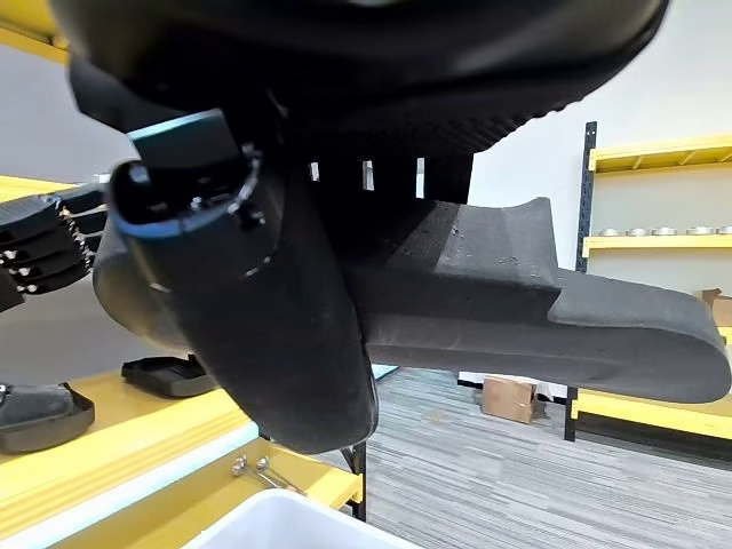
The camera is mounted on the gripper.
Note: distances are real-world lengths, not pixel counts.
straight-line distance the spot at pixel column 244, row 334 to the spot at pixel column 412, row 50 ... 0.050 m
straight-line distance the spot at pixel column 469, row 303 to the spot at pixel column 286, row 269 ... 0.039 m
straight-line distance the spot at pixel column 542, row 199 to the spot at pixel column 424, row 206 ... 0.035 m
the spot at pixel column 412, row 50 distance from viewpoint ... 0.045 m
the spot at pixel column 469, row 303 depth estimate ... 0.073 m
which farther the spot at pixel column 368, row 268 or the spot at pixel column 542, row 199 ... The spot at pixel column 542, row 199
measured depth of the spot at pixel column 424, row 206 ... 0.084 m
